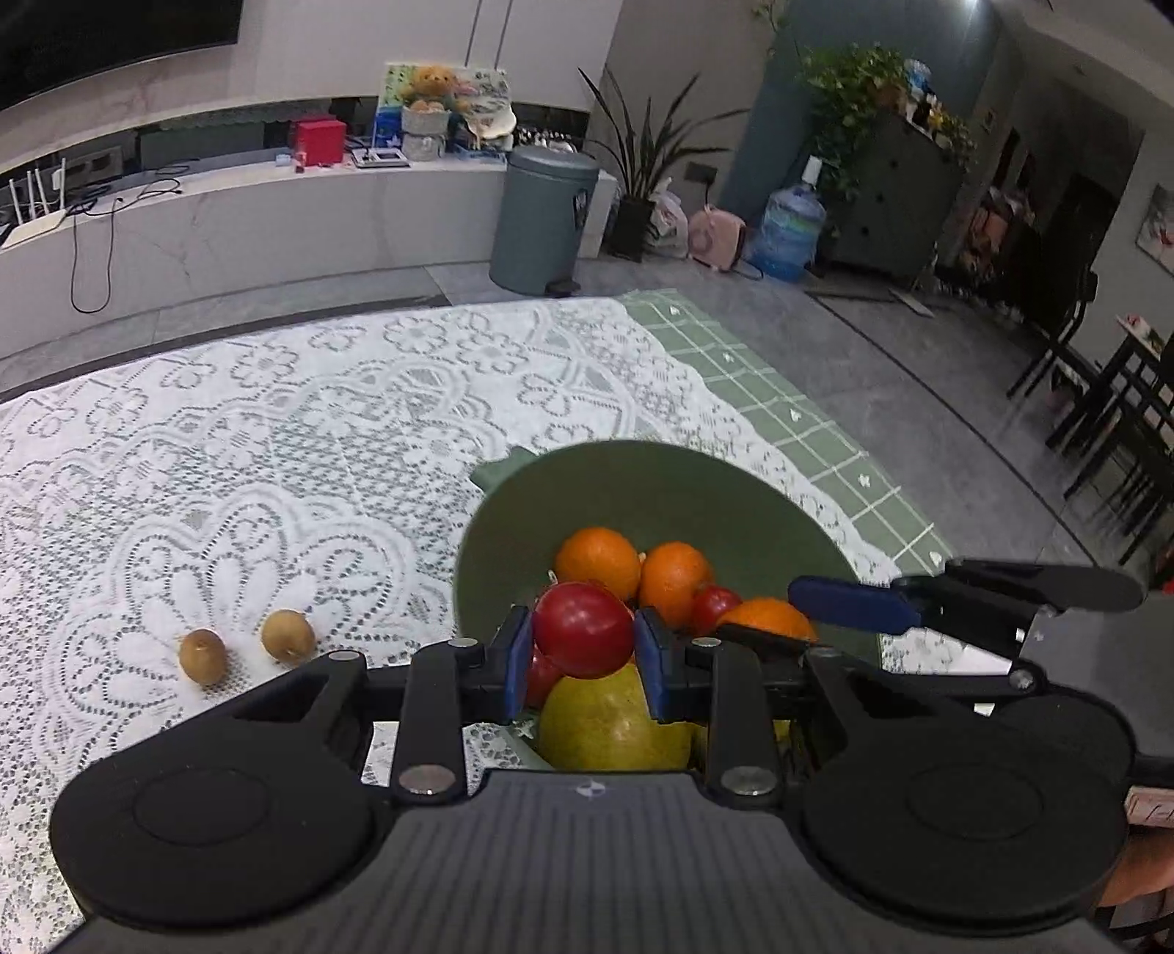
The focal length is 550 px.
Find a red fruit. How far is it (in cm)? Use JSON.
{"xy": [580, 624], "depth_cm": 14.3}
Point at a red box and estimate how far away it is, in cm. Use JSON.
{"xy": [320, 140], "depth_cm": 112.4}
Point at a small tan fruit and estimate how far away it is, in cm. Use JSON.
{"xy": [287, 634], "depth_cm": 22.6}
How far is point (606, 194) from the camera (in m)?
1.587
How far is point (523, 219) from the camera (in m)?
1.347
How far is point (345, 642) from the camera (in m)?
0.253
